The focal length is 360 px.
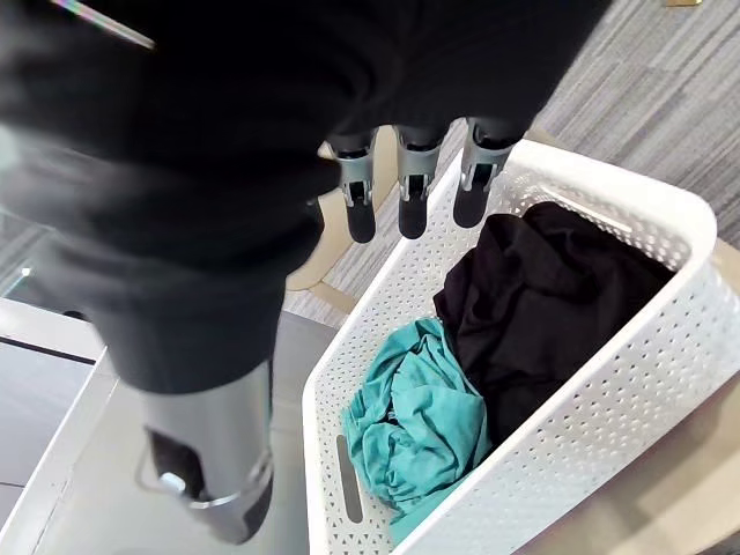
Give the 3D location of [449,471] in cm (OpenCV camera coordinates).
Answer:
(9.6, 17.5, 36.4)

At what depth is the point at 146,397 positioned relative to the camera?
2.90 inches

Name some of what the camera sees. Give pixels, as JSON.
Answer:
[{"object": "black cloth", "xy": [542, 302]}]

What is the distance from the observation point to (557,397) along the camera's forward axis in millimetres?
232

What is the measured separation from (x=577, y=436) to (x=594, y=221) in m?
0.18

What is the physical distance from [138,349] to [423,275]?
432mm

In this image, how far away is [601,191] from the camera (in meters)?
0.26

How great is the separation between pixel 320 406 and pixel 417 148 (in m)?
0.43

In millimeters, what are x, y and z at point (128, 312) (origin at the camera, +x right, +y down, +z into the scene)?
(-37, 3, 61)

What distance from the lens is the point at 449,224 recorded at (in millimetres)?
446

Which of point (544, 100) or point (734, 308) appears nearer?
point (544, 100)

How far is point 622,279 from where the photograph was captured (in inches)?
11.42

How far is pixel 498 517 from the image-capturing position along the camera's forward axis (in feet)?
0.98

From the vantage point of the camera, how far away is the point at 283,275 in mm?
68

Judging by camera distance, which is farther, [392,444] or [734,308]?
[392,444]

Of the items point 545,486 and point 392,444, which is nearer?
point 545,486

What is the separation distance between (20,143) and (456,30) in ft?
0.22

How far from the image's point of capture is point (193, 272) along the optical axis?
59 mm
